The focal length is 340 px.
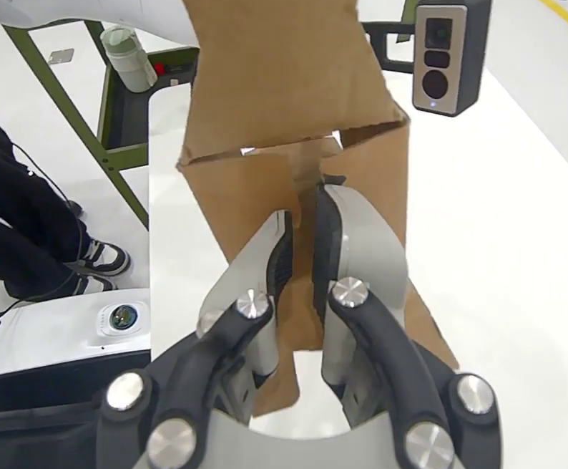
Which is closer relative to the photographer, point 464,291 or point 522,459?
point 522,459

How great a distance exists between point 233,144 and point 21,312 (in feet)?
2.502

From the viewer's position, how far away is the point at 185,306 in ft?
1.355

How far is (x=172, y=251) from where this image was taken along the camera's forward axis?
17.69 inches

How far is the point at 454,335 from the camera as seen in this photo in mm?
363

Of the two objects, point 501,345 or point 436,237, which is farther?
point 436,237

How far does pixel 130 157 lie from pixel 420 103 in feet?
2.123

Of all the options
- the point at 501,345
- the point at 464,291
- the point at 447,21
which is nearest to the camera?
the point at 447,21

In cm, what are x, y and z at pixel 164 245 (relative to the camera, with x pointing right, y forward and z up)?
(-16.0, 45.6, -1.5)

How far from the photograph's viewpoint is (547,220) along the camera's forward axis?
16.29 inches

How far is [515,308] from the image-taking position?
0.368 m

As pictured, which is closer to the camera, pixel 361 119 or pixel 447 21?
pixel 361 119

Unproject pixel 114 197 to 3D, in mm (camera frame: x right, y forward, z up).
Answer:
(-616, 1251, 129)

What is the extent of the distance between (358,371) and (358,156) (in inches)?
2.80

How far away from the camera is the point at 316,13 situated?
91 mm

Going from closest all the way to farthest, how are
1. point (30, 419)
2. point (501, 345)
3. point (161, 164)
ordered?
1. point (501, 345)
2. point (161, 164)
3. point (30, 419)

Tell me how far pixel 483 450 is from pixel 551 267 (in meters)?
0.434

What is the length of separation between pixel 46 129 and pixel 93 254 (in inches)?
33.15

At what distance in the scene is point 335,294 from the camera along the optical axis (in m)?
0.085

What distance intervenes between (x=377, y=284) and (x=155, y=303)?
0.378 meters

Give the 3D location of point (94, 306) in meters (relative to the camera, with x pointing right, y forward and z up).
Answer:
(-0.363, 0.673, -0.136)

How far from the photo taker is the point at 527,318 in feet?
1.185

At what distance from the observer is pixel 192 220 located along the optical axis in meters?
0.469
